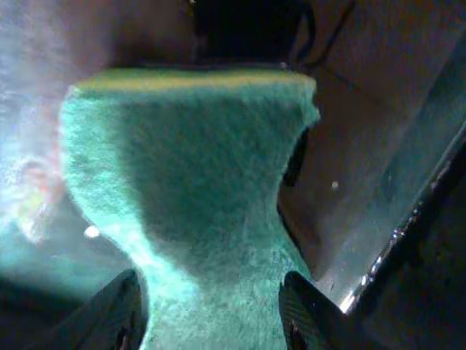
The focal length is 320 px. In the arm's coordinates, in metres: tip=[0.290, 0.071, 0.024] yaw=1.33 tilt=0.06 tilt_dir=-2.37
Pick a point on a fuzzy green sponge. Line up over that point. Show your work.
Fuzzy green sponge: at (188, 193)
Where the gripper would land: (207, 272)
Offset right in the picture ≈ -0.006 m
Offset up in the picture ≈ 0.027 m
Picture right, in the arm's axes = (cos(yaw), sin(yaw)) = (cos(1.33), sin(1.33)) = (0.238, 0.971)
Picture up, in the arm's axes = (-sin(yaw), cos(yaw)) = (-0.971, 0.238)
Move = offset right × picture right + offset up × picture up = -0.006 × (0.238, 0.971) + 0.027 × (-0.971, 0.238) = (-0.028, 0.001) m
Target = tip + move = (0.290, 0.071) + (-0.028, 0.001) = (0.262, 0.072) m
Distance to move = √((-0.028)² + 0.001²) = 0.028 m
Already lined up (within 0.02 m)? 0.028 ≥ 0.02, so no
